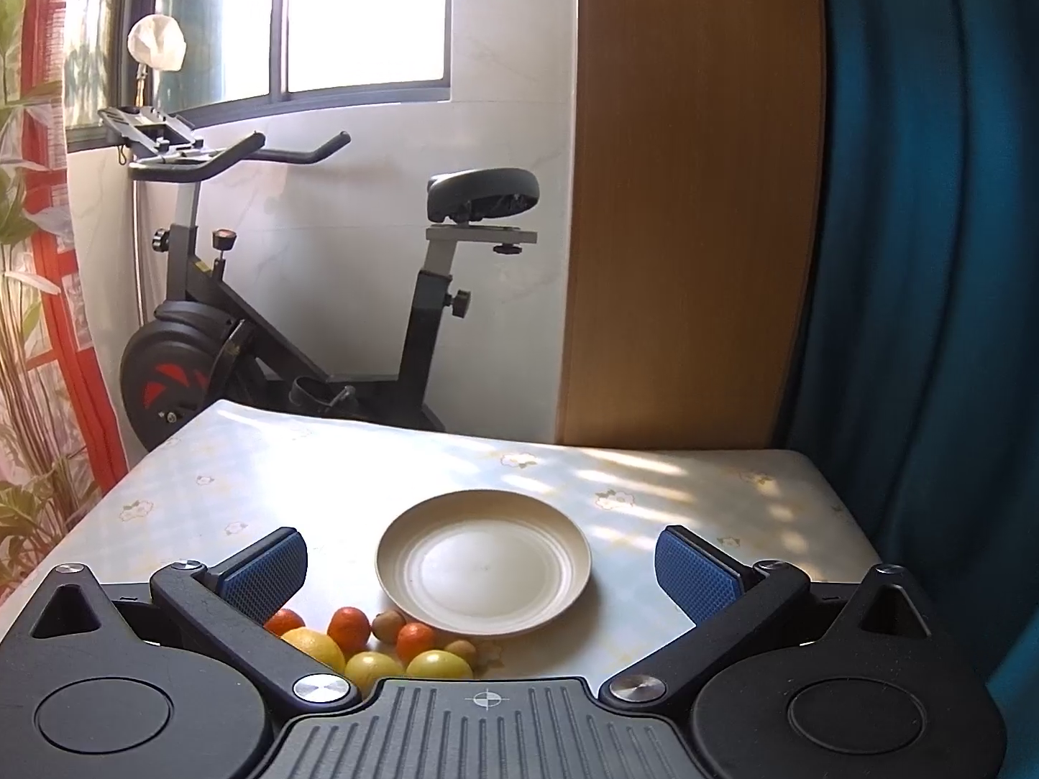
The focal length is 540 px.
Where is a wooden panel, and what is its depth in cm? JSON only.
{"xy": [692, 190], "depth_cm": 57.1}
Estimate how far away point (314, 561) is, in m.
0.502
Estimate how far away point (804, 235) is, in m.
0.572
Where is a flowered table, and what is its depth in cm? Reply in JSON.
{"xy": [332, 478], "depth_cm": 63.3}
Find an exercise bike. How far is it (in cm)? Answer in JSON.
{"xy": [266, 327], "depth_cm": 108.7}
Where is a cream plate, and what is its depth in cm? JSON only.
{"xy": [482, 563], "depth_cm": 50.4}
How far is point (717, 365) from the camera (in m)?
0.670
